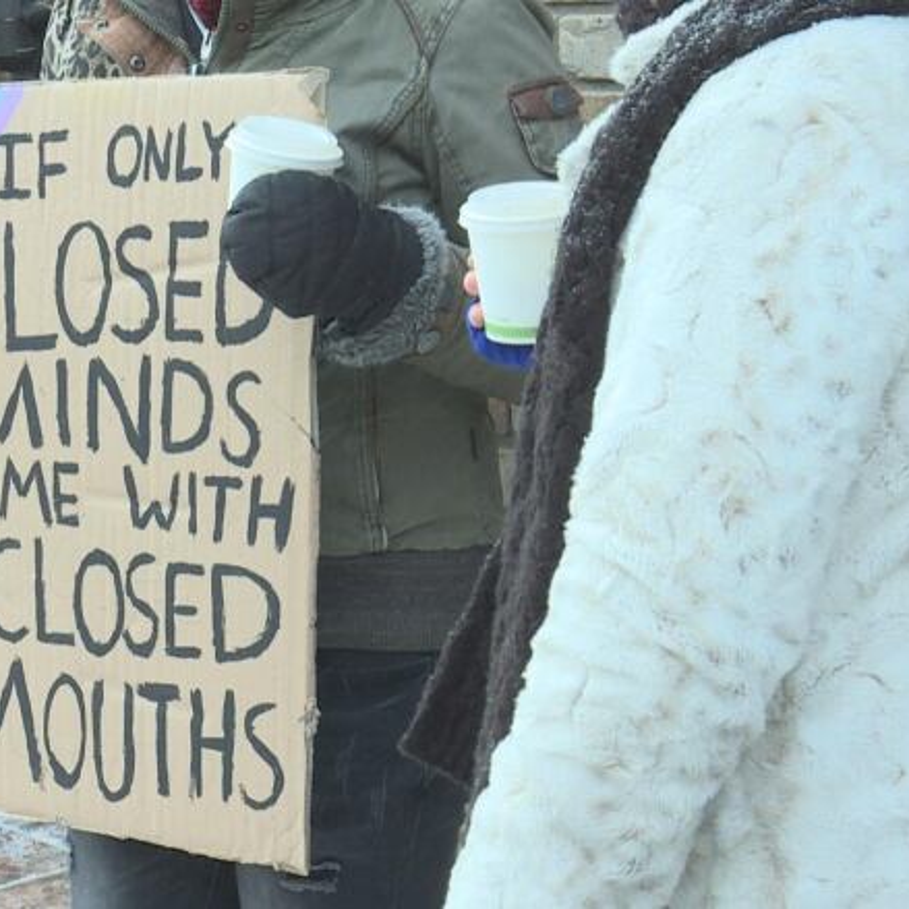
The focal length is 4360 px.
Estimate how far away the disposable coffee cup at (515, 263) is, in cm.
364.1
